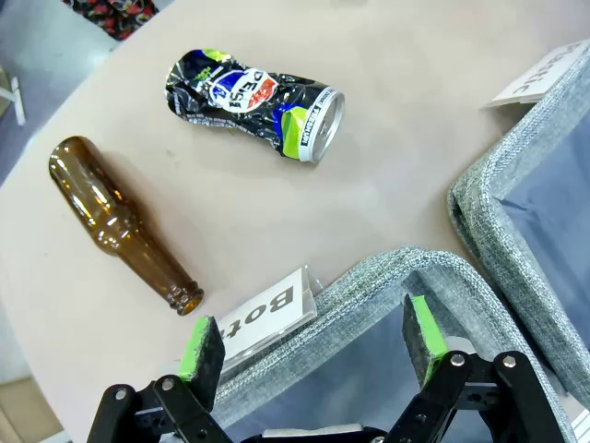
- 3D dist the point at (183, 89) to the point at (335, 119) (centimetres): 11.6
- the point at (389, 55) camera depth (centimetres): 25.4
- the point at (110, 45) camera range (centimetres): 134.9
- d(the point at (383, 276), the point at (389, 55)) (centimetres): 19.5
